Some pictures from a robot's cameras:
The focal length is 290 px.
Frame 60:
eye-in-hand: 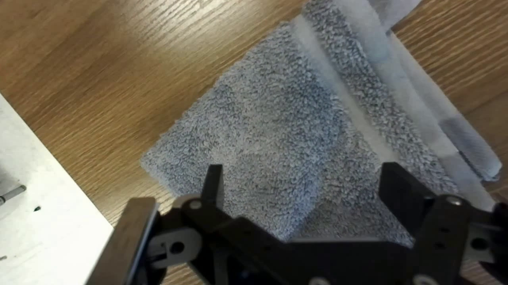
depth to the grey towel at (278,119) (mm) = 177
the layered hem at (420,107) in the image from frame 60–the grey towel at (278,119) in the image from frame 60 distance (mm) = 79
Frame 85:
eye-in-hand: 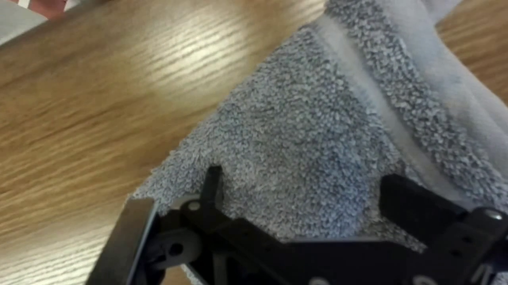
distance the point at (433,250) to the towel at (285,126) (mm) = 86
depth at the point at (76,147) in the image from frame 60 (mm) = 226
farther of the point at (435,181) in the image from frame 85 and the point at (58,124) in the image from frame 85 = point at (58,124) in the image from frame 85
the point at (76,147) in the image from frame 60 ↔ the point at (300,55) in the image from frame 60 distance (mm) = 184
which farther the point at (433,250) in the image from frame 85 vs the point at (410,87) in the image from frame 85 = point at (410,87) in the image from frame 85
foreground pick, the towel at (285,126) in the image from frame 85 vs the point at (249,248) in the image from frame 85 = point at (249,248) in the image from frame 85
